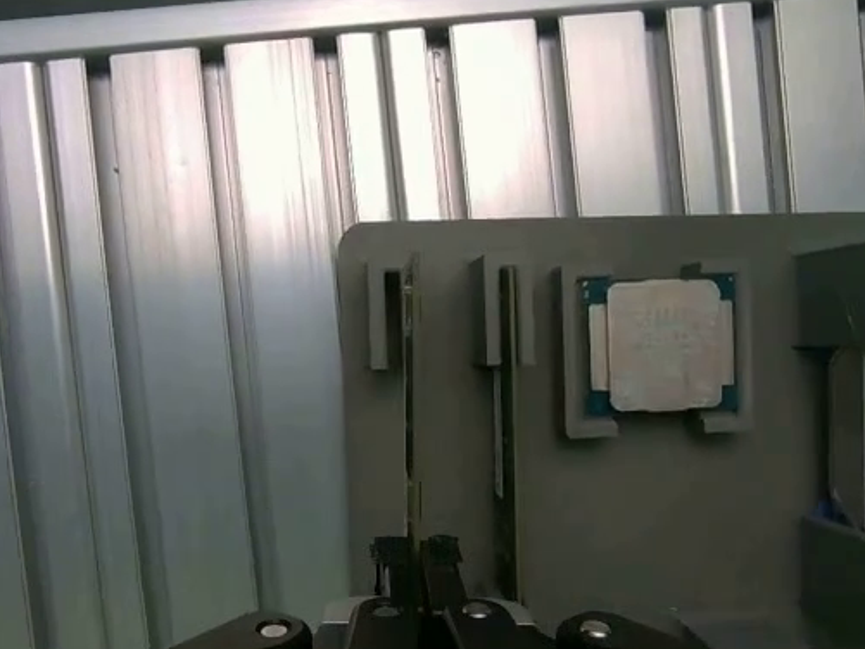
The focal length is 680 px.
- Is the square silver processor small enough across to fit a 10 centimeters opening? (Y/N)
= Y
- So how far away from us is the square silver processor in this picture? I need it in centimetres.
= 22.3
